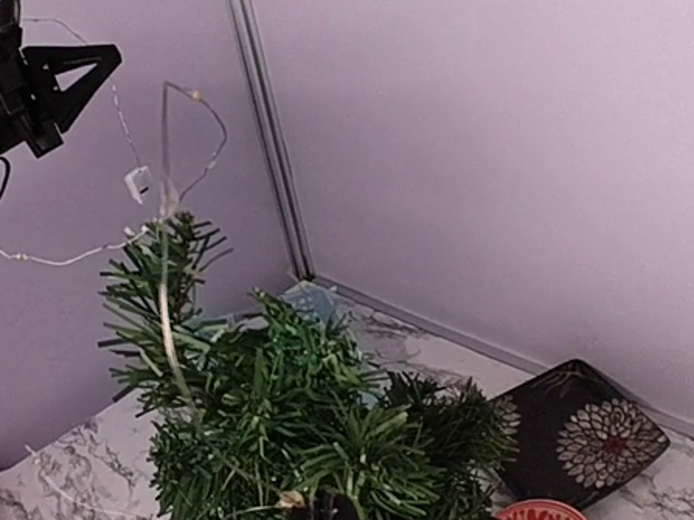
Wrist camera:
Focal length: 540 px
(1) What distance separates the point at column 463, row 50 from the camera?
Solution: 58.3 centimetres
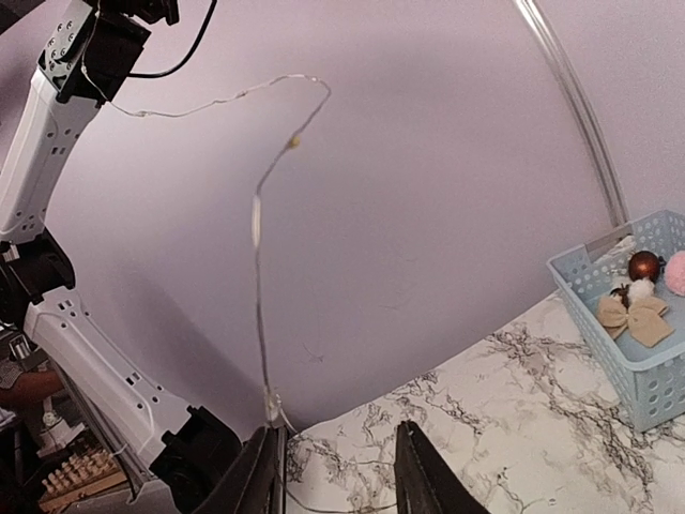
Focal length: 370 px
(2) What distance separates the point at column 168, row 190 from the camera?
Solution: 51.0 centimetres
